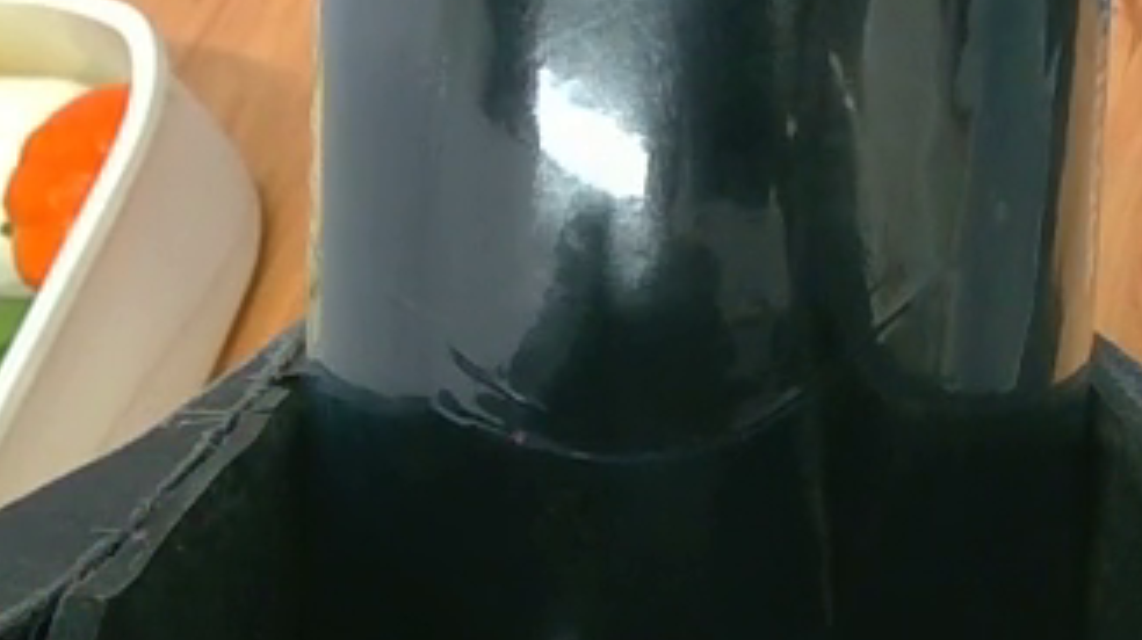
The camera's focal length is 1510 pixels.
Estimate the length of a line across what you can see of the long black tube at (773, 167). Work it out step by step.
Physical span ≈ 5.9 cm
Edges: (320, 156), (1093, 175)
Span in pixels = √((1093 - 320)² + (175 - 156)²) = 773 px
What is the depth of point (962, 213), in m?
0.106
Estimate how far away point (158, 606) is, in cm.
9.5
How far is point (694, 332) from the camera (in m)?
0.102
